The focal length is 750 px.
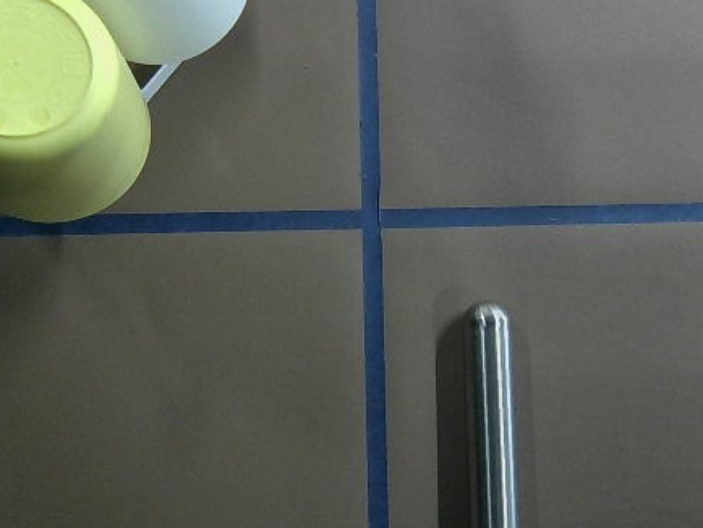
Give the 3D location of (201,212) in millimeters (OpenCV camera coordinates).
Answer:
(-75, -26, 377)

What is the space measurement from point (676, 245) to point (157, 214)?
0.26 m

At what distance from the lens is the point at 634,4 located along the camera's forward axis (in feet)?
1.26

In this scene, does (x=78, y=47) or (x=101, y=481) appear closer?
(x=78, y=47)

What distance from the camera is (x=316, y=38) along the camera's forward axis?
0.38 m

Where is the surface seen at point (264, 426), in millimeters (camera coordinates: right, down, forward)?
(-43, 80, 378)

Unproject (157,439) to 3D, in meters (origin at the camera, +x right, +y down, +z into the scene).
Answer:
(-0.095, 0.086, 0.376)

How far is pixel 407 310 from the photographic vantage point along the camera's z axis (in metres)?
0.38

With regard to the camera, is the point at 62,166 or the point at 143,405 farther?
the point at 143,405

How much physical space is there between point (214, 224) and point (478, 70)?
156 millimetres

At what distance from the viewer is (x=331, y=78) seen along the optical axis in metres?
0.38

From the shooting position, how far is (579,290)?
0.38 m

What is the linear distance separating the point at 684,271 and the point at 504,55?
0.14 m

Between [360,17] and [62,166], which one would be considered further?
[360,17]

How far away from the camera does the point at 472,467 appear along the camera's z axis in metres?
0.37

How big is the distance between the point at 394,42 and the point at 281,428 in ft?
0.66

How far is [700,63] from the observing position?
385 mm

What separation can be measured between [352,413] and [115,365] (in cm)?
11.9

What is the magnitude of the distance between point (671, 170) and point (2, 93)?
1.029 feet

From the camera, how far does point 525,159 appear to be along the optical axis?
0.38 meters

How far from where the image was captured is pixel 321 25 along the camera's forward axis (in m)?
0.38
